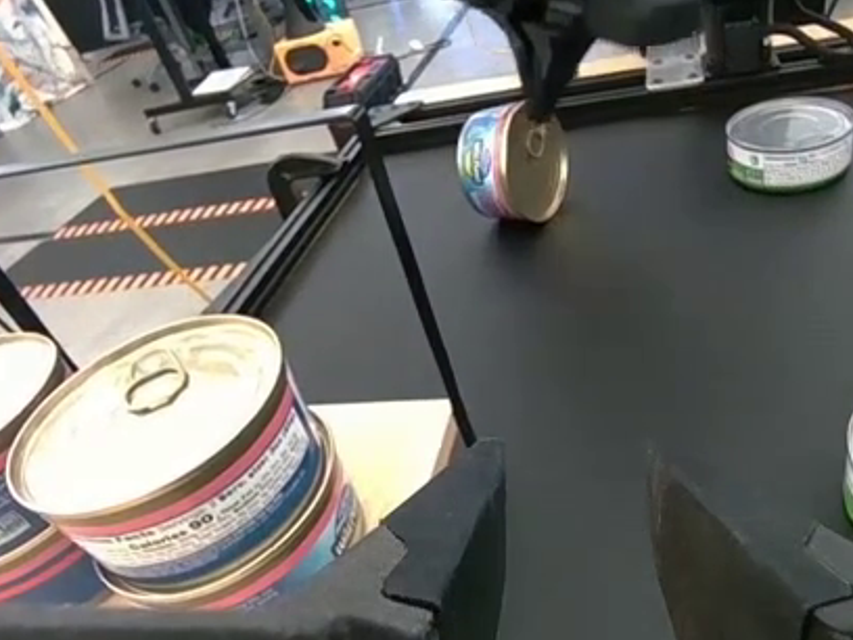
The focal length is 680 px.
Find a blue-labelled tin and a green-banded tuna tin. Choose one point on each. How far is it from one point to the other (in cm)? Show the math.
Blue-labelled tin: pixel (511, 147), depth ≈ 46.6 cm
Green-banded tuna tin: pixel (789, 134), depth ≈ 46.8 cm
Offset in the image plane ≈ 19.3 cm
Depth offset = 46.8 - 46.6 = 0.2 cm
Distance = sqrt(offset in the image plane^2 + depth offset^2) = sqrt(19.3^2 + 0.2^2) = 19.3 cm
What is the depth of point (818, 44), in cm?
59.2
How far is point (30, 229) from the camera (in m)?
3.239
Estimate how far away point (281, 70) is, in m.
3.776
